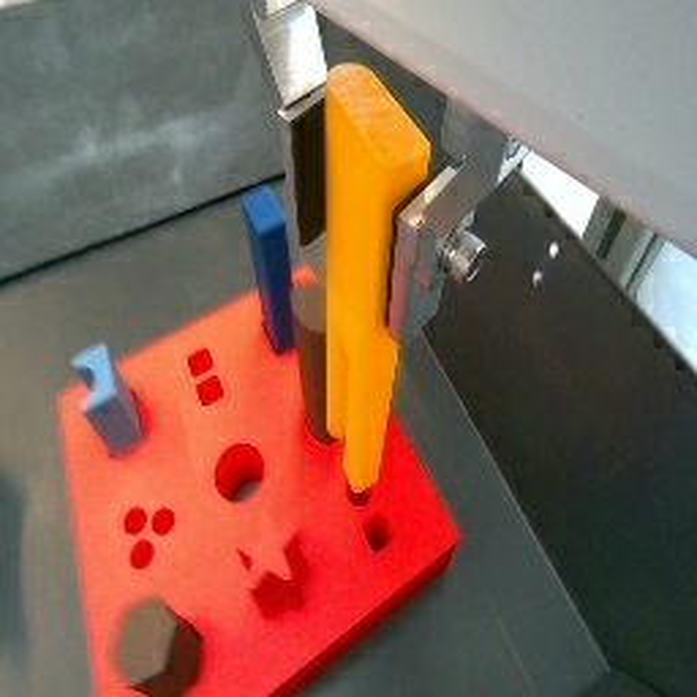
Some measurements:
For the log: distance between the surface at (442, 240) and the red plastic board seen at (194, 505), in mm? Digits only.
250
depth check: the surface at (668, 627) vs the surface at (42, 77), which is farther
surface at (42, 77)
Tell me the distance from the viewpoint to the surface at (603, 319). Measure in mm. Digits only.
267
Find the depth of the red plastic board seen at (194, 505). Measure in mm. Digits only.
298
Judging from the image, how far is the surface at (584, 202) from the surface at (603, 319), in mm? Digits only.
178
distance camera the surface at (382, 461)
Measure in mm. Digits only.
311
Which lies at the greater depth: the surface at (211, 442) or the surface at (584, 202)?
surface at (584, 202)
